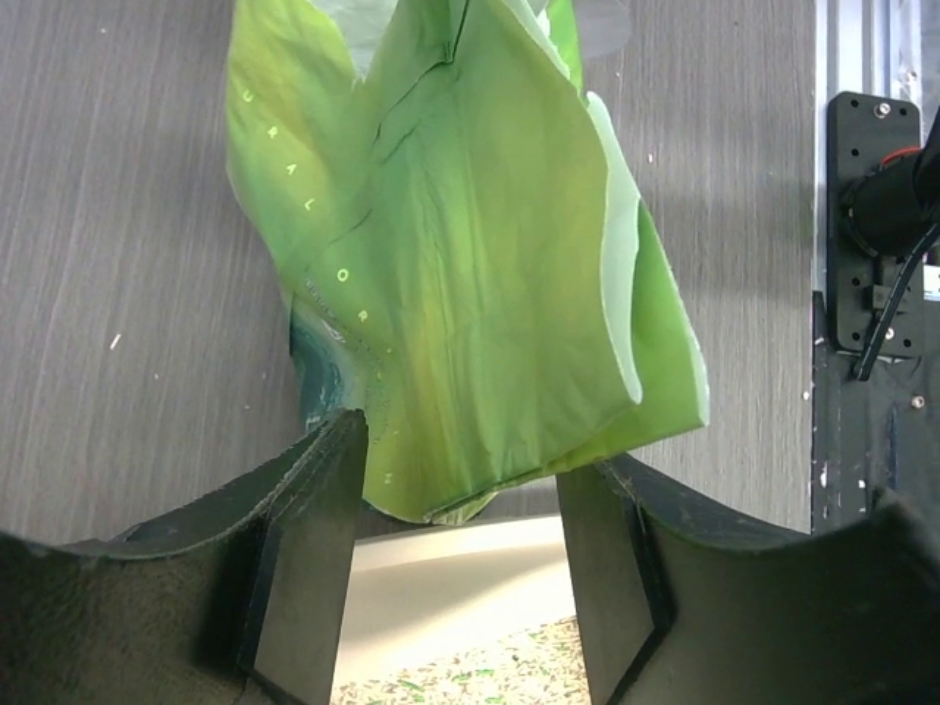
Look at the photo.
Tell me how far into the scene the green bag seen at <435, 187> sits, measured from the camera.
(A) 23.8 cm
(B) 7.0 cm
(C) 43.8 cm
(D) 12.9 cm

(D) 12.9 cm

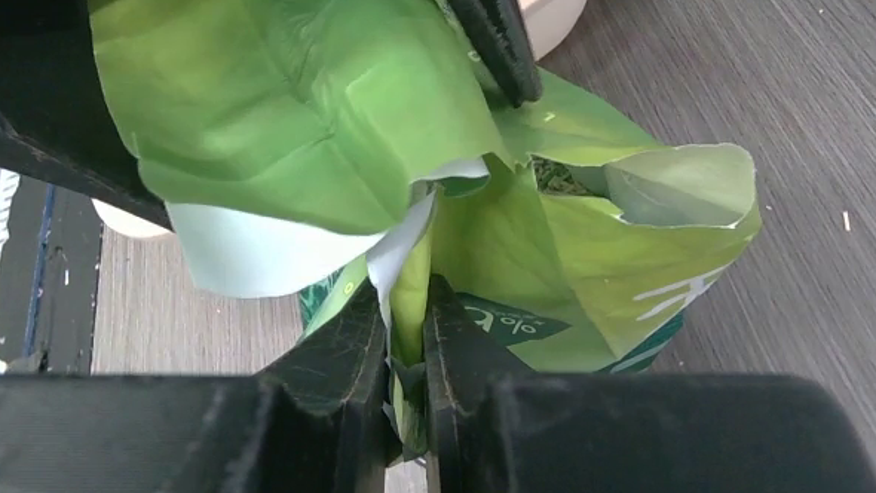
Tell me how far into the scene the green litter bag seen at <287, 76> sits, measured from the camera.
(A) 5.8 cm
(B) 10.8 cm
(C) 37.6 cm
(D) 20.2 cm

(B) 10.8 cm

